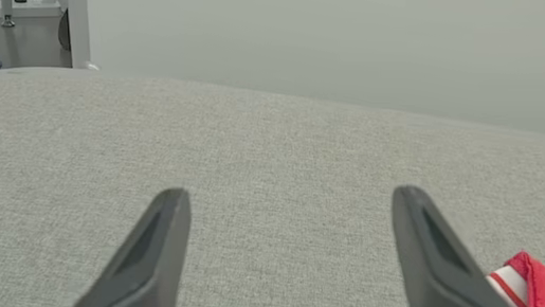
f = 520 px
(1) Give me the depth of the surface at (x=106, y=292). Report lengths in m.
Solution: The camera is 0.079 metres from the surface at (x=106, y=292).
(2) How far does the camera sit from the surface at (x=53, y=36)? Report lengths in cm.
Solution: The camera is 158.1 centimetres from the surface at (x=53, y=36).
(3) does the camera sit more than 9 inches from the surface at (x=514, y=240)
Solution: yes
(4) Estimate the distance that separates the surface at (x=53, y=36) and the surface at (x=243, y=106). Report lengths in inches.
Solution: Best guess: 51.8 inches.
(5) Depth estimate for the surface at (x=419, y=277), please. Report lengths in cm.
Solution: Depth: 8.5 centimetres.
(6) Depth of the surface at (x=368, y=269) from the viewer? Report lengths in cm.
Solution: Around 30.1 centimetres.
